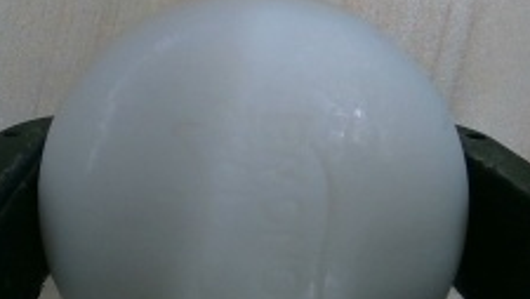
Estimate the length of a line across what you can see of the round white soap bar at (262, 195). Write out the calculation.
Actual size: about 6.2 cm
Opposite edges: (41, 195), (465, 195)
Size in pixels = 465 - 41 = 424 px
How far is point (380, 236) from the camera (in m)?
0.068
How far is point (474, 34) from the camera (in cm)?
10.4
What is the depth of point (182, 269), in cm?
6.8
